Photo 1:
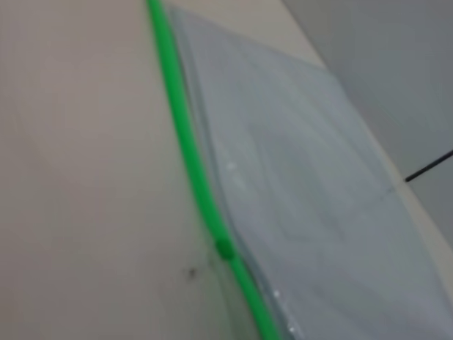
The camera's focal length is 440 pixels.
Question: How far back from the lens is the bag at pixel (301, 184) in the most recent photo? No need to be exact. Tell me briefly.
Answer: Maybe 319 mm.

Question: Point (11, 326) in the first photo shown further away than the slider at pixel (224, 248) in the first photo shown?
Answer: No.

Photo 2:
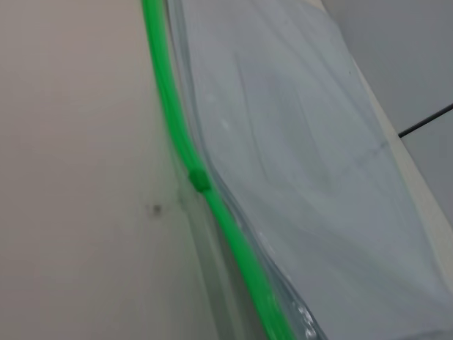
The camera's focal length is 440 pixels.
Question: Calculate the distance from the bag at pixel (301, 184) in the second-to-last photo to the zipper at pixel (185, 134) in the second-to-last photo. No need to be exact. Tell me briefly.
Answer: About 98 mm, straight-line.

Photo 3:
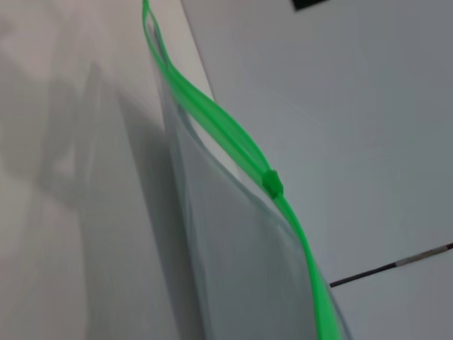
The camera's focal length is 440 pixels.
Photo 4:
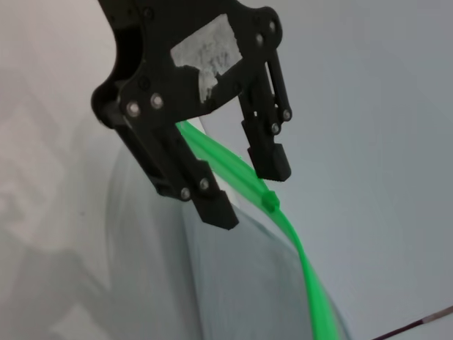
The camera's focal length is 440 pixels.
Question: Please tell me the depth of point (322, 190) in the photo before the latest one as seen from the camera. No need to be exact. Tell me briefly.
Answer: About 446 mm.

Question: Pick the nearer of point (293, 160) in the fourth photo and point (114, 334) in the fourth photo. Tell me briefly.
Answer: It's point (114, 334) in the fourth photo.

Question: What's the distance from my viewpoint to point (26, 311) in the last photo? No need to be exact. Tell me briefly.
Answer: 245 mm.

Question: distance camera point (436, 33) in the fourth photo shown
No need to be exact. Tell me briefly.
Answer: I'd say 409 mm.

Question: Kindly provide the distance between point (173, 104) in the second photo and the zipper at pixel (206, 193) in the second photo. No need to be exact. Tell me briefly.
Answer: Somewhere around 50 mm.

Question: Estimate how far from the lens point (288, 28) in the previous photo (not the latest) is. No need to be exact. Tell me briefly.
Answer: It's roughly 485 mm from the lens.

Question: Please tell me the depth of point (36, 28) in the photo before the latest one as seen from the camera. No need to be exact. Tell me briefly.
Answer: About 310 mm from the camera.

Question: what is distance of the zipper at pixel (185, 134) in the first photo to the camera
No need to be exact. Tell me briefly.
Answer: About 272 mm from the camera.

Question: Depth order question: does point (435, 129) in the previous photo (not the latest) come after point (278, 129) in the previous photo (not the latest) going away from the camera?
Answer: No.

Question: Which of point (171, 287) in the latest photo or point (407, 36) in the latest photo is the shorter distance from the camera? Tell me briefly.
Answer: That would be point (171, 287) in the latest photo.

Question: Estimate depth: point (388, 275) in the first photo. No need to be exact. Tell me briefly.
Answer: Depth: 325 mm.

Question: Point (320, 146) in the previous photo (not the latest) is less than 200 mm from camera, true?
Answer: No.

